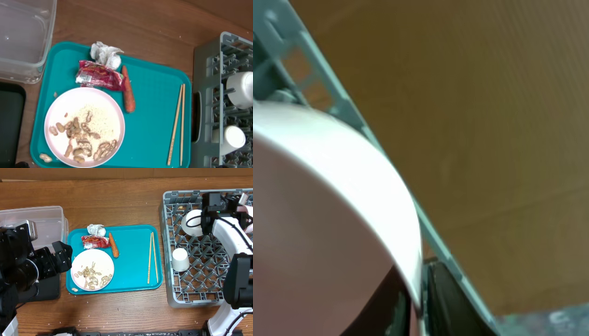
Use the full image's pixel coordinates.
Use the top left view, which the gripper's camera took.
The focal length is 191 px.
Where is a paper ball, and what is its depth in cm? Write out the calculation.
Location: (105, 54)
Endpoints: (90, 49), (121, 60)
Apparent size = sqrt((121 - 90)^2 + (60 - 49)^2) = 33 px
True size ≈ 8.0 cm
Distance from the camera = focal length * true size / apparent size = 191 * 8.0 / 33 = 46.3 cm
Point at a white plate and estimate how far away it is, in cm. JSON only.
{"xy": [66, 105], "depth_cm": 44.4}
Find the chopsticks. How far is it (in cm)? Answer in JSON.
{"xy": [176, 126], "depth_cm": 55.1}
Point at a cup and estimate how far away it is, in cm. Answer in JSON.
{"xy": [235, 138], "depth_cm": 47.4}
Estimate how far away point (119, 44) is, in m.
0.54
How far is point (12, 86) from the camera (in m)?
0.42
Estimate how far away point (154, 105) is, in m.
0.54
